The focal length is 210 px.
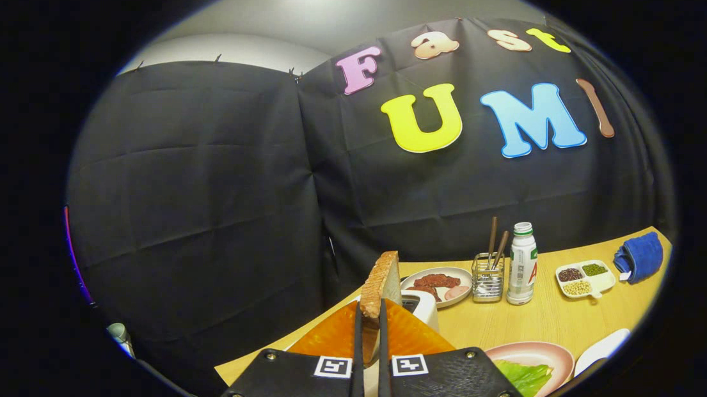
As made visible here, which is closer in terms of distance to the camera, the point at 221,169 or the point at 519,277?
the point at 519,277

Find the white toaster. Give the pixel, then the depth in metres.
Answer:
[422, 305], 0.195 metres

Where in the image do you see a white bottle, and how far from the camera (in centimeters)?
[523,264], 26.6 centimeters

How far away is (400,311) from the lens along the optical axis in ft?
0.353

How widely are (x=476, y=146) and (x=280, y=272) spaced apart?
2.929 ft

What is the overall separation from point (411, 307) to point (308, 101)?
107.7 centimetres

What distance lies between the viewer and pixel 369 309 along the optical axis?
11.3cm

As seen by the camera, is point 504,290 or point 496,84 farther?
point 496,84

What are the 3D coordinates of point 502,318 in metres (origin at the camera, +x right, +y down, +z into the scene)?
(0.290, 0.269, 0.253)

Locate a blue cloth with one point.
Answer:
(641, 254)

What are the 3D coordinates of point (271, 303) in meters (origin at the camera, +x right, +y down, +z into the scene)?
(-0.328, 0.449, 0.646)

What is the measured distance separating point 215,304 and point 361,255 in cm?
65.8

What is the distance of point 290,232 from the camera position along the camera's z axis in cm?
79.9

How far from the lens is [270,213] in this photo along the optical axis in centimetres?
74.4

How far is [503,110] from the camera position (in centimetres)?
50.8

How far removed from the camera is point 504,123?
1.700 feet

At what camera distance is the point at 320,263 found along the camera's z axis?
0.886 meters

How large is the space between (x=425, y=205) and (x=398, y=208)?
106 millimetres

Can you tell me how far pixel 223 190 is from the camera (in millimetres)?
610

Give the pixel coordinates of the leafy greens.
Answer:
(523, 376)

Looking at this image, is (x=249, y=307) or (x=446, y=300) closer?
(x=446, y=300)

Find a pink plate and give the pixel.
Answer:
[556, 355]
